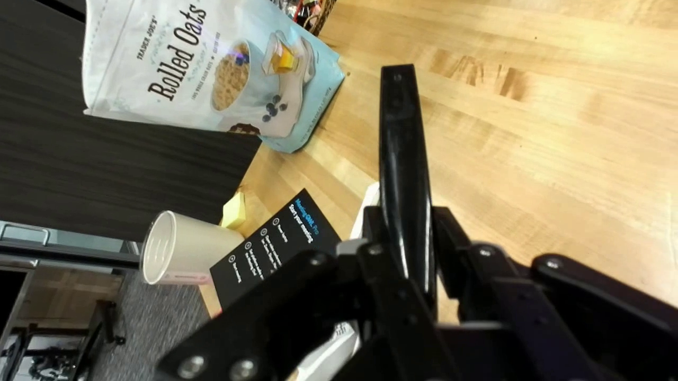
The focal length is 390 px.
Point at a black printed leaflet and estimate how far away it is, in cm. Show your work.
Location: (280, 244)
Opposite edges: (215, 290), (323, 215)
Size in pixels = √((323 − 215)² + (290 − 215)²) = 131 px
True size ≈ 17.6 cm
Distance = focal length × true size / size in pixels = 390 × 17.6 / 131 = 52.4 cm
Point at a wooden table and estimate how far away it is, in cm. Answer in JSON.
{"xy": [556, 158], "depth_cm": 30.4}
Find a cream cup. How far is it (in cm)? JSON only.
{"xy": [198, 251], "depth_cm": 52.2}
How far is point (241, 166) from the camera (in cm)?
91.4
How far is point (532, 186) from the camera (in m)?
0.31
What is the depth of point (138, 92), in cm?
40.0
